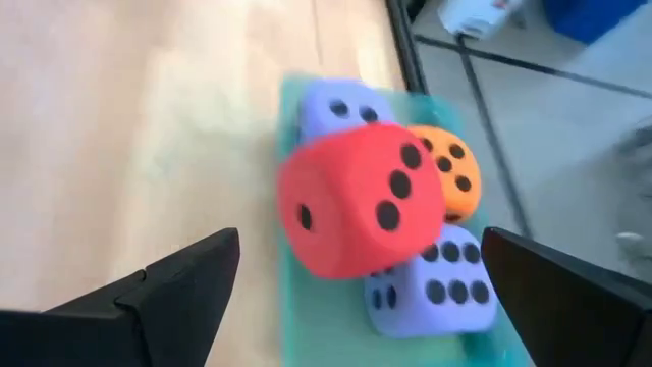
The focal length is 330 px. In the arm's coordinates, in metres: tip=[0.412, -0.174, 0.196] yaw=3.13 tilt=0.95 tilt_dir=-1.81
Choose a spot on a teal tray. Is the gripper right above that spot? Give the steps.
Teal tray: pixel (307, 307)
Spot straight below the gripper: (269, 329)
Error right in the picture: about 0.029 m
Error up in the picture: about 0.018 m
Picture right, in the arm's axes = (cos(yaw), sin(yaw)) = (cos(3.13), sin(3.13)) = (-1.000, 0.012)
Picture up, in the arm's axes = (-sin(yaw), cos(yaw)) = (-0.012, -1.000)
Move = error right * picture right + error up * picture up = 0.029 * (-1.000, 0.012) + 0.018 * (-0.012, -1.000) = (-0.029, -0.018) m
Target = tip + move = (0.412, -0.174) + (-0.029, -0.018) = (0.383, -0.192) m
Distance to move = sqrt((-0.029)^2 + (-0.018)^2) = 0.034 m
Lined up (within 0.02 m)? 0.034 >= 0.02, so no
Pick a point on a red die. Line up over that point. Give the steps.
Red die: pixel (362, 199)
Spot straight below the gripper: (269, 329)
Error right in the picture: about 0.019 m
Error up in the picture: about 0.040 m
Picture right, in the arm's axes = (cos(yaw), sin(yaw)) = (cos(3.13), sin(3.13)) = (-1.000, 0.012)
Picture up, in the arm's axes = (-sin(yaw), cos(yaw)) = (-0.012, -1.000)
Move = error right * picture right + error up * picture up = 0.019 * (-1.000, 0.012) + 0.040 * (-0.012, -1.000) = (-0.019, -0.040) m
Target = tip + move = (0.412, -0.174) + (-0.019, -0.040) = (0.393, -0.214) m
Distance to move = sqrt((-0.019)^2 + (-0.040)^2) = 0.044 m
Lined up to begin with (within 0.02 m)? 0.044 >= 0.02, so no
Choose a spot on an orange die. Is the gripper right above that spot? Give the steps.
Orange die: pixel (453, 177)
Spot straight below the gripper: (269, 329)
Error right in the picture: about 0.130 m
Error up in the picture: about 0.113 m
Picture right, in the arm's axes = (cos(yaw), sin(yaw)) = (cos(3.13), sin(3.13)) = (-1.000, 0.012)
Picture up, in the arm's axes = (-sin(yaw), cos(yaw)) = (-0.012, -1.000)
Move = error right * picture right + error up * picture up = 0.130 * (-1.000, 0.012) + 0.113 * (-0.012, -1.000) = (-0.131, -0.111) m
Target = tip + move = (0.412, -0.174) + (-0.131, -0.111) = (0.281, -0.285) m
Distance to move = sqrt((-0.131)^2 + (-0.111)^2) = 0.172 m
Lined up (within 0.02 m)? 0.172 >= 0.02, so no
